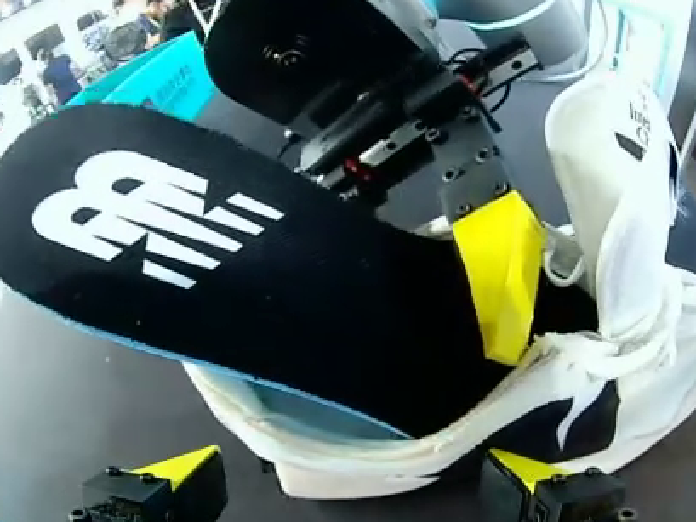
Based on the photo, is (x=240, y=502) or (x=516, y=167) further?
(x=516, y=167)

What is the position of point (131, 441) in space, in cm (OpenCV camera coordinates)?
(-16.2, 12.5, 20.6)

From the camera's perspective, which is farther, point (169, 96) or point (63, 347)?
point (169, 96)

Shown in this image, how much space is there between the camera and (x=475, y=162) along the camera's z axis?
0.102 metres

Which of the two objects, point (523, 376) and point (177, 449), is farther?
point (177, 449)

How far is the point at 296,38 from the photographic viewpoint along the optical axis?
0.368 ft

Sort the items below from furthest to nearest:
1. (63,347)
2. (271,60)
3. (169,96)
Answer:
(169,96) → (63,347) → (271,60)

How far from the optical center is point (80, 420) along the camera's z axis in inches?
8.80

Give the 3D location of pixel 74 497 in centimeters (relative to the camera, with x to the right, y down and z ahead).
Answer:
(-22.6, 17.7, 17.9)

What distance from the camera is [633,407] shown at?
0.364 feet

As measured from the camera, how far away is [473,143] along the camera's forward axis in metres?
0.105

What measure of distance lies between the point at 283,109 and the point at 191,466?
136 mm

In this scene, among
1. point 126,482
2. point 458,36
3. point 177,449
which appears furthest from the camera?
point 458,36

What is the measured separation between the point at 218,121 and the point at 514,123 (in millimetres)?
413

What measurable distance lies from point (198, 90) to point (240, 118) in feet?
0.503

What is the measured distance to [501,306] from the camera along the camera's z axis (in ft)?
0.282

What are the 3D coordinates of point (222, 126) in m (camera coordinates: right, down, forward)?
(-0.183, -0.204, 0.486)

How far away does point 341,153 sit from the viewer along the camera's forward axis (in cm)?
14.1

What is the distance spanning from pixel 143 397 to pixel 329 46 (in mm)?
258

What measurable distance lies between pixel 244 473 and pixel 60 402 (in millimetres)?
218

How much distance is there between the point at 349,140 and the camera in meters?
0.137

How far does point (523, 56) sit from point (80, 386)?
0.382m

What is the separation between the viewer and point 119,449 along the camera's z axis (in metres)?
0.203
